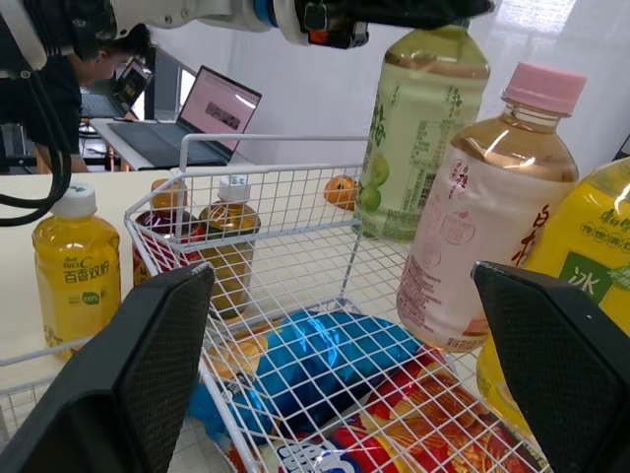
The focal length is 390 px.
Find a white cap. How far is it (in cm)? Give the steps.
Pixel: (234, 189)
Edges: (219, 188), (250, 188)
Span in pixels = 250 - 219 = 31 px
True span ≈ 2.9 cm
Depth = focal length · true span / span in pixels = 390 · 2.9 / 31 = 36.5 cm
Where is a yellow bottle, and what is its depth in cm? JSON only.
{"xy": [77, 261], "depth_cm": 29.3}
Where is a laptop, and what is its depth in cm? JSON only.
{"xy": [220, 105], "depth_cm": 112.5}
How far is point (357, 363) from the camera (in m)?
0.293
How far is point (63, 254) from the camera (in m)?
0.287
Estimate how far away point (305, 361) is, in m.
0.279
